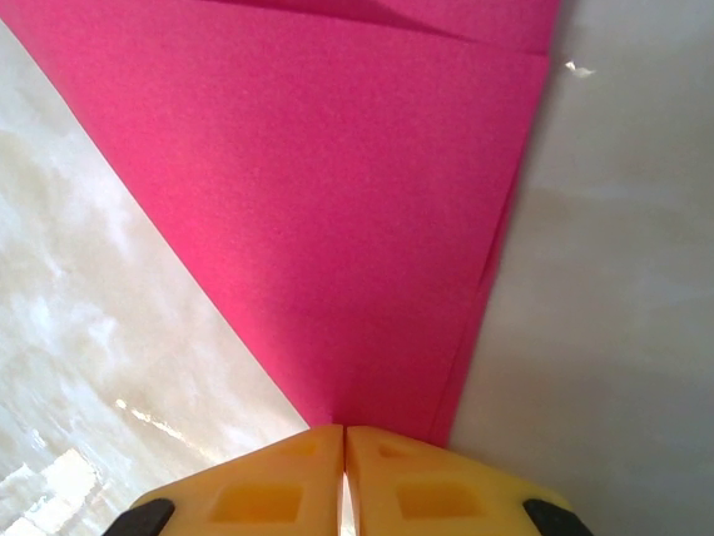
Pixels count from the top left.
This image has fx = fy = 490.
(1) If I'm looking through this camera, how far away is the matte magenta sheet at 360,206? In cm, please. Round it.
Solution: Roughly 7 cm.
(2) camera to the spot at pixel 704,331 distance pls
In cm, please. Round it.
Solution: Roughly 6 cm.
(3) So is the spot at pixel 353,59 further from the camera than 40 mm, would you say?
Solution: Yes.
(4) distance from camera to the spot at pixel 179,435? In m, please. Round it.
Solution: Roughly 0.12 m.
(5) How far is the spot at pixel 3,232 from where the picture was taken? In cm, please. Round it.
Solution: Roughly 13 cm.
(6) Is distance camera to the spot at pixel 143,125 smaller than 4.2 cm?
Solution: No.
